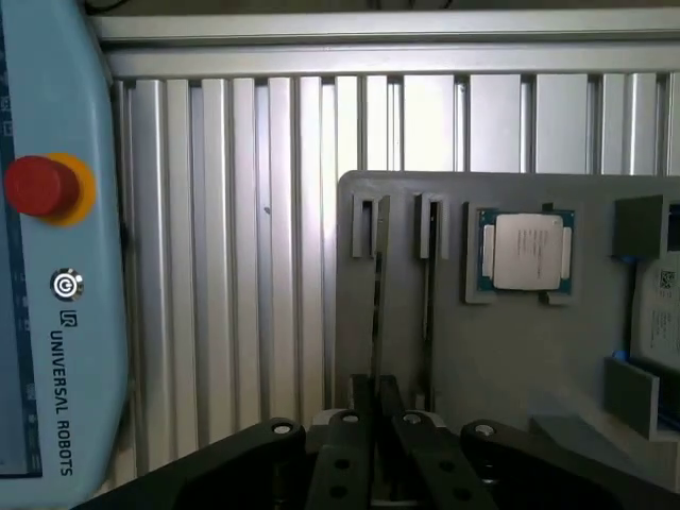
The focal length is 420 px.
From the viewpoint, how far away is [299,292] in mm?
257

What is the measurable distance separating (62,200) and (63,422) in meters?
0.119

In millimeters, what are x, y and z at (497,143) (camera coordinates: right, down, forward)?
(95, -69, 249)

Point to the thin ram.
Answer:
[379, 304]

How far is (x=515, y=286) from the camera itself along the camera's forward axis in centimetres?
23.2

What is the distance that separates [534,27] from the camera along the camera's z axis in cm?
24.4

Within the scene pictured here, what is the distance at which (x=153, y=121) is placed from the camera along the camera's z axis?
0.253 meters

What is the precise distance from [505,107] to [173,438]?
0.288m

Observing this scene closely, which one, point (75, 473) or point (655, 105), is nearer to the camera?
point (75, 473)

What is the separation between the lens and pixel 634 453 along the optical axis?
0.249m

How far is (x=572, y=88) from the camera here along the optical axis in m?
0.247

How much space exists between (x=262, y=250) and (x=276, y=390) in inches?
3.44

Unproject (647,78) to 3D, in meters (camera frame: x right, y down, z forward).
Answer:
(0.184, -0.108, 0.247)

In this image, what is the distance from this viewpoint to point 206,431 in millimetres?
261

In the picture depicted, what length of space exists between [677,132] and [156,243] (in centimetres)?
32.2

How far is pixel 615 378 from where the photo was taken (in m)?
0.236

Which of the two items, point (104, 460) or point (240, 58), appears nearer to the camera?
point (104, 460)
